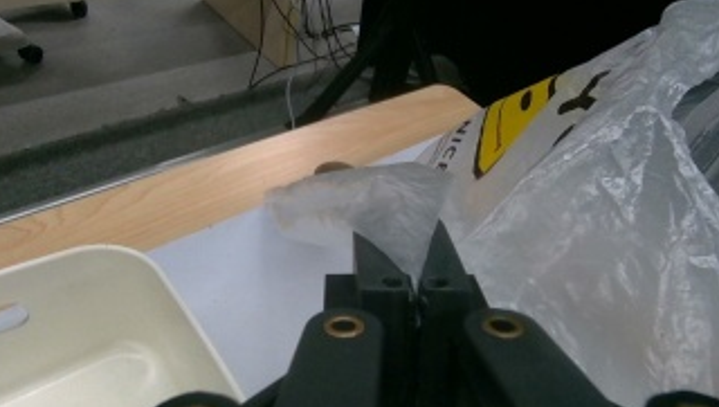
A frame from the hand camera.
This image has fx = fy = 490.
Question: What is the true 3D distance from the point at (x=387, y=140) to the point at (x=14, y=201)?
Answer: That's roughly 104.5 centimetres.

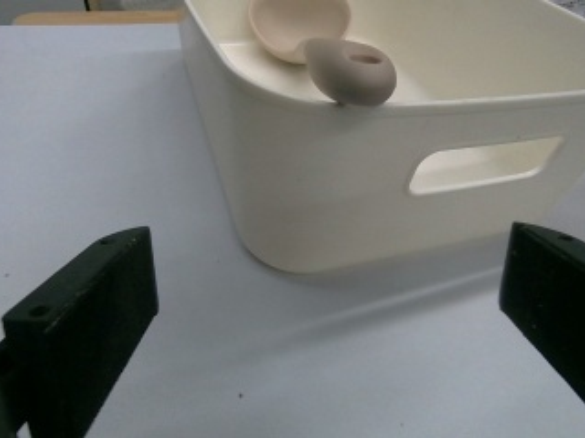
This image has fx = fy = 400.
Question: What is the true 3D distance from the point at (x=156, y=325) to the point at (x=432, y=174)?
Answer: That's roughly 18.6 centimetres.

